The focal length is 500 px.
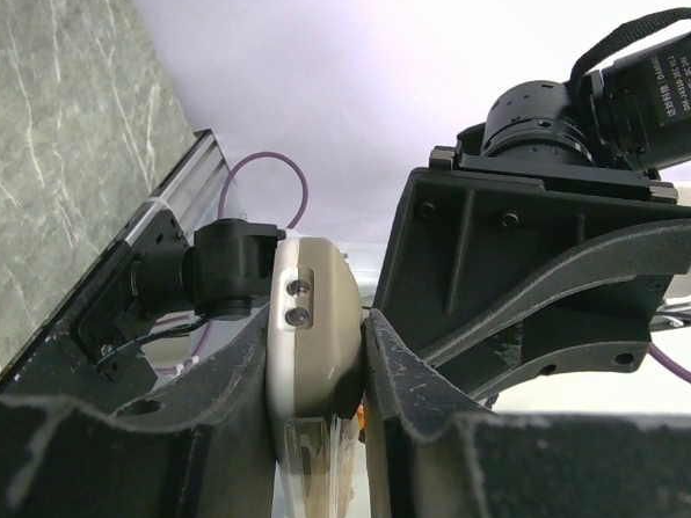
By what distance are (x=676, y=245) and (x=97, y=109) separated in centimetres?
49.6

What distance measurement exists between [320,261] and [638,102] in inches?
7.33

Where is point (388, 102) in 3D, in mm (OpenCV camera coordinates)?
(57, -206, 658)

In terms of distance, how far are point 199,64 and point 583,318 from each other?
59.7 centimetres

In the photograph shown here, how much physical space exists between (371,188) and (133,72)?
0.346 metres

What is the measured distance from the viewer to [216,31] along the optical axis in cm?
62.0

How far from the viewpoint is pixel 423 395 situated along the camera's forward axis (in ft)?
0.273

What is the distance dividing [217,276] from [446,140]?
0.395 meters

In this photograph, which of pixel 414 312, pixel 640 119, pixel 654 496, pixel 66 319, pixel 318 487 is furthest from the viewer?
pixel 66 319

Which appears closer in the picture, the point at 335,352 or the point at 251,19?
the point at 335,352

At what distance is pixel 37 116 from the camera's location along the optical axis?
16.21 inches

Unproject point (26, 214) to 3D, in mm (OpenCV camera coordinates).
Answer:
(-247, -34, 385)

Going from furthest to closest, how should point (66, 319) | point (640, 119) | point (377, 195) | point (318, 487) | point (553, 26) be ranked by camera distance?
point (377, 195) → point (553, 26) → point (66, 319) → point (640, 119) → point (318, 487)

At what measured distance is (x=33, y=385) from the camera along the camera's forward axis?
0.367 meters

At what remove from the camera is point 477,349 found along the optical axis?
18.7 centimetres

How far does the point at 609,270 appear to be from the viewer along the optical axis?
16.7 cm

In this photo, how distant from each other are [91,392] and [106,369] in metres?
0.022

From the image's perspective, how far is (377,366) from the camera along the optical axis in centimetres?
9.9

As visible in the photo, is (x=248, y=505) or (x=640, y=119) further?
(x=640, y=119)

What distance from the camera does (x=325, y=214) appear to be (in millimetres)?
774

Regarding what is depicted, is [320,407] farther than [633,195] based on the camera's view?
No

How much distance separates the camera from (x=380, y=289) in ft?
0.548

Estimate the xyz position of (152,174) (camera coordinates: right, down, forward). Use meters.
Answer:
(-0.215, -0.094, 0.558)
